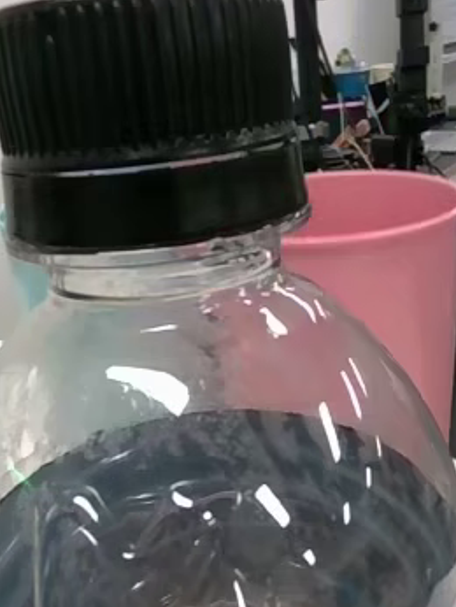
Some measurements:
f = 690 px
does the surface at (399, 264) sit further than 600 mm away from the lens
nope

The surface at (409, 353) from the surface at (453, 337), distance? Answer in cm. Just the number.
4.4

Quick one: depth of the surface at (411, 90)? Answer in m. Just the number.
0.893

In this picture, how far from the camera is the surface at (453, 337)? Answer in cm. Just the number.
40.9

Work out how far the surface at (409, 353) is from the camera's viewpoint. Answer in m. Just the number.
0.381

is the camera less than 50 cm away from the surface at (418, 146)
nope

